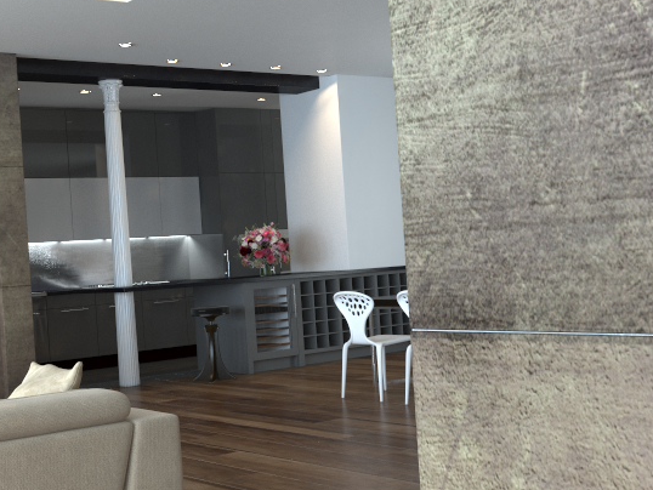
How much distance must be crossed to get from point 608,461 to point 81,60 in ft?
28.4

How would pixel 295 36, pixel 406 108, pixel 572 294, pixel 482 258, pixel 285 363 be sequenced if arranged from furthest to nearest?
pixel 285 363 → pixel 295 36 → pixel 406 108 → pixel 482 258 → pixel 572 294

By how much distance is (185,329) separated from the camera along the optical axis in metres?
12.6

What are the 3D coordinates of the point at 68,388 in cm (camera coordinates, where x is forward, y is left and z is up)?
(409, 100, -56)

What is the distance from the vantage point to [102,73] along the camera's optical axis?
9855mm

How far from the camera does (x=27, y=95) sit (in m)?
11.2

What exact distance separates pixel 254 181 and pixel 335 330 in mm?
2856

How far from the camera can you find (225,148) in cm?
1313

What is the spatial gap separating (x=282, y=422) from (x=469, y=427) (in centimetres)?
574

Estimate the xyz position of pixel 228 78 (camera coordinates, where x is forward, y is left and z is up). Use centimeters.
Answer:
(1079, 98, 168)

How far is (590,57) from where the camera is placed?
147cm

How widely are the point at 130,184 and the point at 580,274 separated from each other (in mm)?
11566

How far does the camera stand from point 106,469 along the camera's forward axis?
366 cm

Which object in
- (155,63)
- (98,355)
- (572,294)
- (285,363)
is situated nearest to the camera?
(572,294)

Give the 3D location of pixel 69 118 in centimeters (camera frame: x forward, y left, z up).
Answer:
(1224, 296, 146)

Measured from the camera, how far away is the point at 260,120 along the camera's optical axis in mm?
13501

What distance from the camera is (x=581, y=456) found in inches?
59.3

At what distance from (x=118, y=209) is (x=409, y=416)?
4.04 m

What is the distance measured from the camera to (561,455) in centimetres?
153

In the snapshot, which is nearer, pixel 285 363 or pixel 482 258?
pixel 482 258

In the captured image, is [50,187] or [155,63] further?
[50,187]

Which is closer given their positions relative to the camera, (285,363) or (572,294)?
(572,294)

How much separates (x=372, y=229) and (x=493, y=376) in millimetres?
9947
